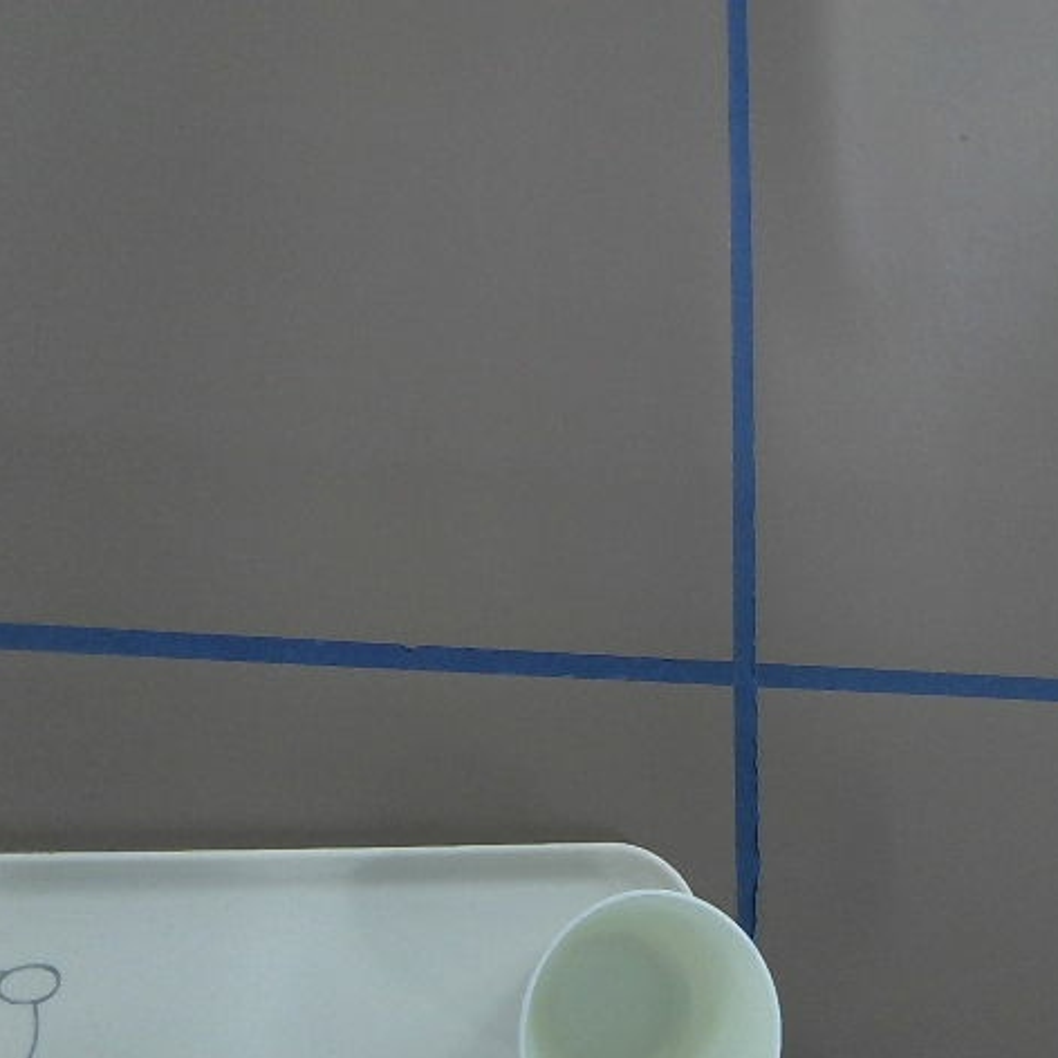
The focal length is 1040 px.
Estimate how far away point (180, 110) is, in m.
0.452
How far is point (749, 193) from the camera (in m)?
0.497
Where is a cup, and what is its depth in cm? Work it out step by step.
Position in the image: (651, 987)
Edge pixels: (530, 982), (772, 982)
Apparent span = 772 - 530 = 242 px
True span ≈ 8.6 cm
Depth = focal length · true span / apparent span = 1040 · 8.6 / 242 = 37.0 cm
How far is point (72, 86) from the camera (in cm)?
44.6
